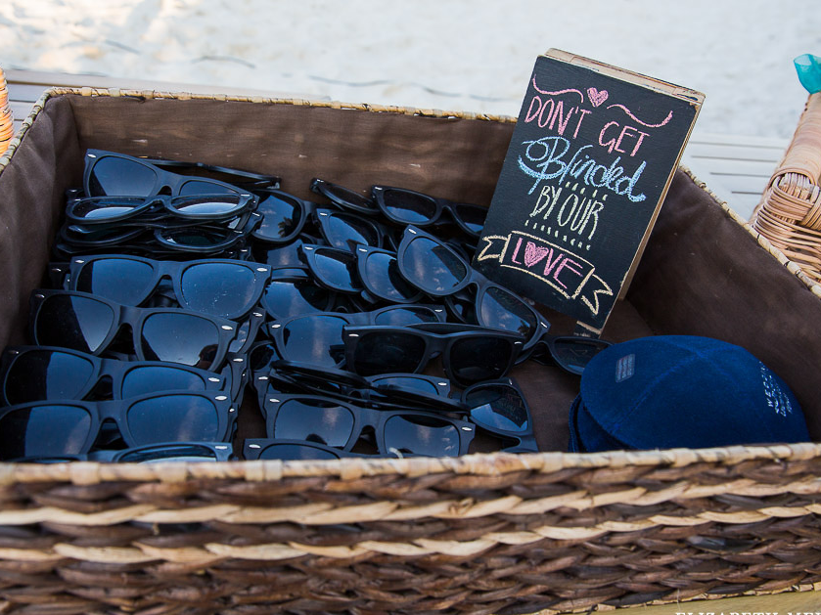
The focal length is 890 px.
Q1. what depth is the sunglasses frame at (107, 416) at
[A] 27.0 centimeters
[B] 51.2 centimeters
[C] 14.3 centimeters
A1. B

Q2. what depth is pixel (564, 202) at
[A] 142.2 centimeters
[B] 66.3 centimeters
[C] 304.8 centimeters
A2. B

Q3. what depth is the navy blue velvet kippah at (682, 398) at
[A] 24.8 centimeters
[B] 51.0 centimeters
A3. B

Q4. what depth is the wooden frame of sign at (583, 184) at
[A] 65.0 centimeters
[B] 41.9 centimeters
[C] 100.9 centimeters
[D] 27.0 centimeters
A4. A

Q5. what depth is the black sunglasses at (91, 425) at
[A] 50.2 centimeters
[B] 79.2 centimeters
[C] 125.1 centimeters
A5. A

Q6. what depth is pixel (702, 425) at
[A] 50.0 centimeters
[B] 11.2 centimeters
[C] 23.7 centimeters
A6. A

